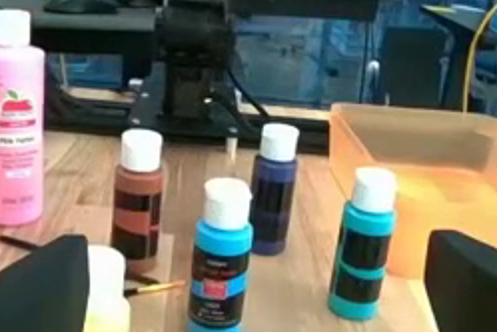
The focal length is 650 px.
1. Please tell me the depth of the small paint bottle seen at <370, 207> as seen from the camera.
approx. 0.412 metres
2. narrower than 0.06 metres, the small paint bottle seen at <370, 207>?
yes
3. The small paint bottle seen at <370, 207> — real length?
approx. 0.104 metres
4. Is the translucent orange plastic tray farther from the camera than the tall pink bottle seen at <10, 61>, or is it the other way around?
the translucent orange plastic tray
